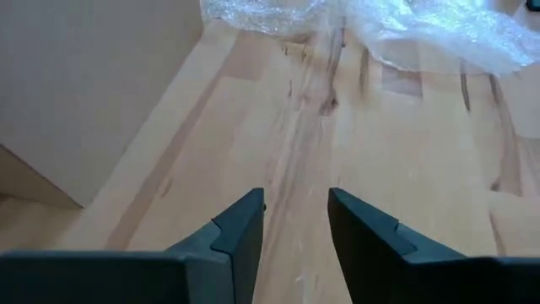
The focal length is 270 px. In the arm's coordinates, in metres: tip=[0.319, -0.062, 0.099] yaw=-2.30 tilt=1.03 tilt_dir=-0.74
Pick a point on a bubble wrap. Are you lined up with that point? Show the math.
Bubble wrap: pixel (477, 36)
Spot straight below the gripper: (284, 274)
Error right in the image ≈ 0.264 m
Error up in the image ≈ 0.295 m
Image right, in the arm's axes = (cos(yaw), sin(yaw)) = (cos(-2.30), sin(-2.30)) = (-0.666, -0.746)
Image up, in the arm's axes = (-sin(yaw), cos(yaw)) = (0.746, -0.666)
Move = error right · image right + error up · image up = 0.264 · (-0.666, -0.746) + 0.295 · (0.746, -0.666) = (0.044, -0.393) m
Target = tip + move = (0.319, -0.062) + (0.044, -0.393) = (0.363, -0.455) m
Length of the move = √(0.044² + (-0.393)²) = 0.395 m
Lined up (within 0.02 m)? 0.395 ≥ 0.02, so no
